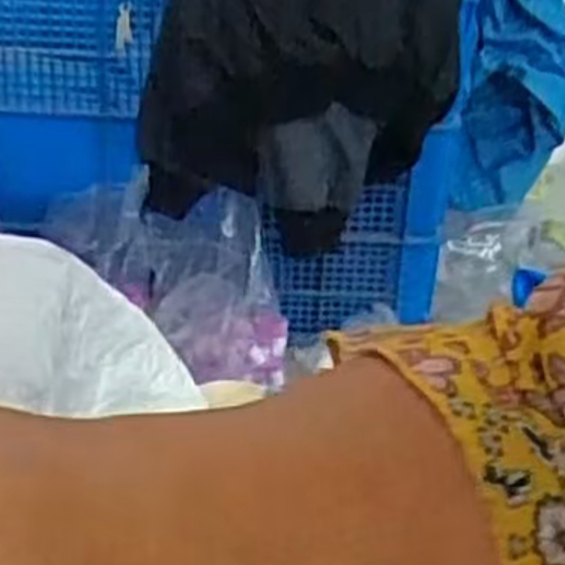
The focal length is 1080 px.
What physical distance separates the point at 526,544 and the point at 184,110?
999 mm

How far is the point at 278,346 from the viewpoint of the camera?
1378 millimetres

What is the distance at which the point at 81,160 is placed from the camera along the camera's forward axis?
1.31m

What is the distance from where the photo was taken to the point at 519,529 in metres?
0.31

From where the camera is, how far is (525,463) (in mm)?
317

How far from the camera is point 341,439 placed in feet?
0.96

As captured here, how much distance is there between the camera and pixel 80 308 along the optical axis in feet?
2.23

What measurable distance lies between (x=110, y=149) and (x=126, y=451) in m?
1.13

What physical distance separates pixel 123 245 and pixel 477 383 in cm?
105.6

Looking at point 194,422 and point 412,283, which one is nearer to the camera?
point 194,422

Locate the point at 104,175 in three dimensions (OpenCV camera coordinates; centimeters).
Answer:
(-21.8, -13.2, 131.2)

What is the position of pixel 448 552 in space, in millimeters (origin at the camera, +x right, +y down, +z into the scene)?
(44, 72, 292)

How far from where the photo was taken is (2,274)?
64.0 centimetres

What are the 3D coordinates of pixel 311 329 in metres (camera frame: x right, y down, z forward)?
(0.039, 0.062, 1.423)

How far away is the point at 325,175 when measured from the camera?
1262mm

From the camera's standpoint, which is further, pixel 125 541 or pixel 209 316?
pixel 209 316

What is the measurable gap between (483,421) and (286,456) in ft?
0.22

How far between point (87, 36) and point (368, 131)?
0.36 m

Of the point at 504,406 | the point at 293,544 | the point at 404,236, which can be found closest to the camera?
the point at 293,544

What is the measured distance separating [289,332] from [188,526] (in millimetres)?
1163

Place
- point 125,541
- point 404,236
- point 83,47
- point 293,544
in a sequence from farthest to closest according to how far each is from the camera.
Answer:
1. point 404,236
2. point 83,47
3. point 293,544
4. point 125,541

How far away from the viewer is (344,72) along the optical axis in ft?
4.21

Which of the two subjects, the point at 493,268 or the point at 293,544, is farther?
the point at 493,268
